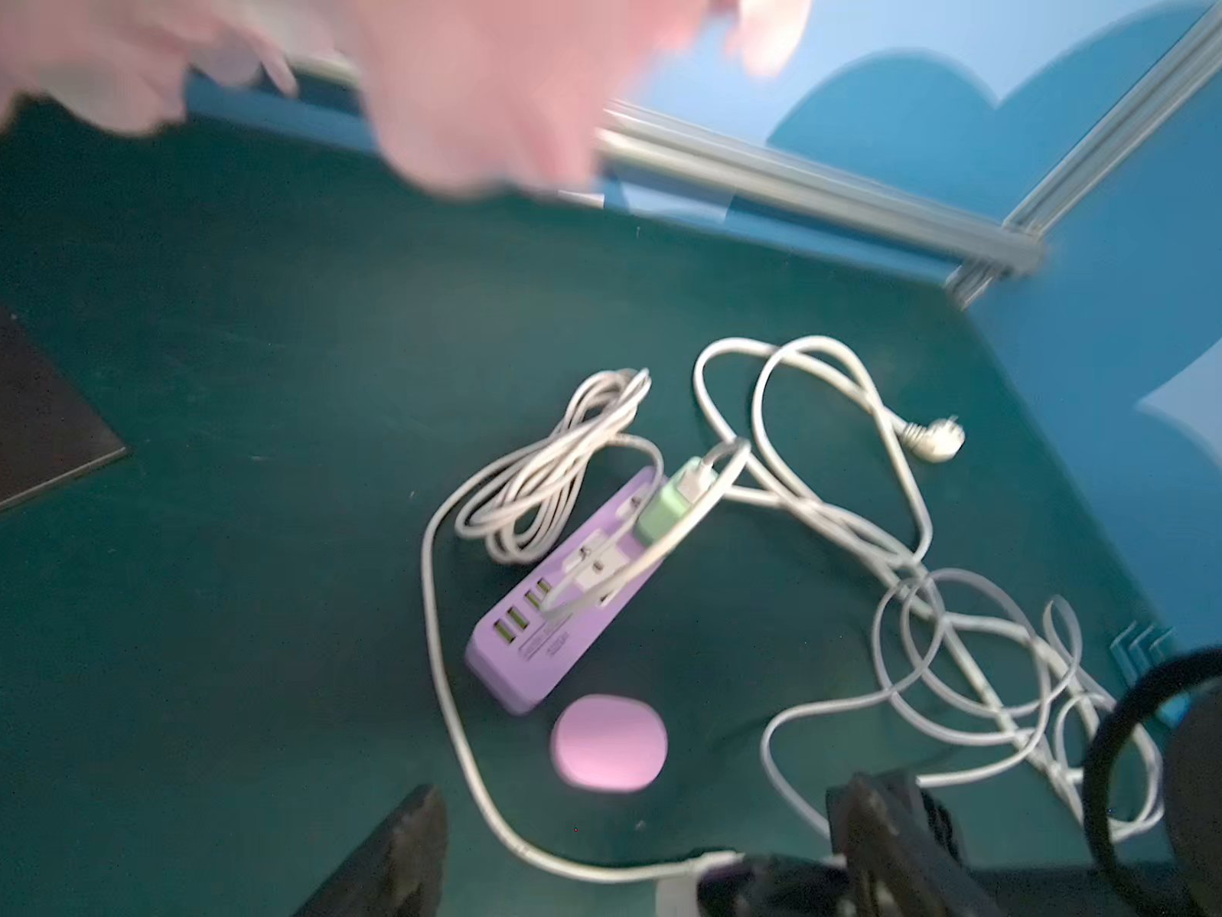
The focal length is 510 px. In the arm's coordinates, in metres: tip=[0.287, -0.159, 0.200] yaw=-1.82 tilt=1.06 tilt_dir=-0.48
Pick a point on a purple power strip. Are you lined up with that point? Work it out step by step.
Purple power strip: pixel (522, 655)
Where the gripper would land, going straight down: (491, 820)
Gap right in the image ≈ 0.001 m
Gap up in the image ≈ 0.065 m
Image right, in the arm's axes = (cos(yaw), sin(yaw)) = (cos(-1.82), sin(-1.82)) = (-0.247, -0.969)
Image up, in the arm's axes = (-sin(yaw), cos(yaw)) = (0.969, -0.247)
Move = gap right · image right + gap up · image up = 0.001 · (-0.247, -0.969) + 0.065 · (0.969, -0.247) = (0.063, -0.017) m
Target = tip + move = (0.287, -0.159) + (0.063, -0.017) = (0.350, -0.176) m
Distance to move = √(0.063² + (-0.017)²) = 0.065 m
Lined up (within 0.02 m)? 0.065 ≥ 0.02, so no
